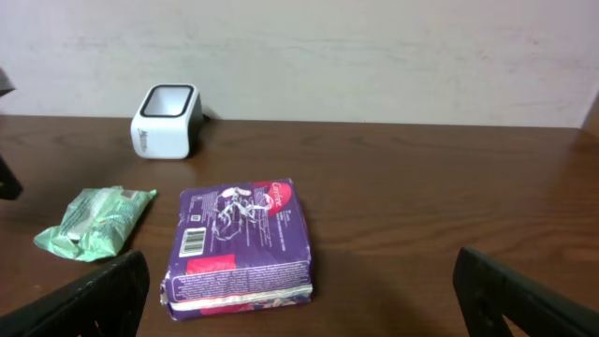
hey, could you tell me where the purple pack is compared to the gripper's fingertips? i'd like x, y, z in inches, with the camera's axes being x forward, y left, z up.
(5.0, 1.7, -1.6)
Work out the vector from the gripper's fingertips to the green packet, giving x, y, z in inches along the camera axes x forward, y left, z up.
(7.5, 7.7, -1.3)
